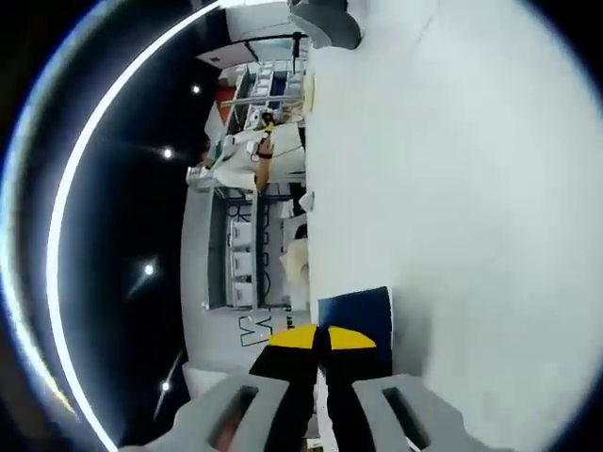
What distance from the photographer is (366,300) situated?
12.2 cm

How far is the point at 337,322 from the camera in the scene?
117 millimetres

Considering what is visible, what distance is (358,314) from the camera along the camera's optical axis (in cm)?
11.8

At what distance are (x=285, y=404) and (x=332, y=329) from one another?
2.31 inches

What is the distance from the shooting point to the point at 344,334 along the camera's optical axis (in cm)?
9.5

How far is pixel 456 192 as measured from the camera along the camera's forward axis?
8.7 centimetres

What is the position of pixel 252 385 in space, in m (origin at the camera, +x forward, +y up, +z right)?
(0.052, -0.051, -0.021)

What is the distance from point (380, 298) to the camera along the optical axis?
0.124m

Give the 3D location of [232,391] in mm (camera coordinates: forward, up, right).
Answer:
(47, -51, -27)

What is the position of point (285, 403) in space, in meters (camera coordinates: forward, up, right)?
(0.048, -0.055, -0.009)

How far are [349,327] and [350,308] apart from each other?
12 mm

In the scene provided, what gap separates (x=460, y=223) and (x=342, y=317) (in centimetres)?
9.0

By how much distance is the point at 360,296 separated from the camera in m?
0.122

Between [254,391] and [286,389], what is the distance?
0.037ft

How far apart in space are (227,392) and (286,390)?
0.020 metres

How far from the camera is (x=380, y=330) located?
0.117m

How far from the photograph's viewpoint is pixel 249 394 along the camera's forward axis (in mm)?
51
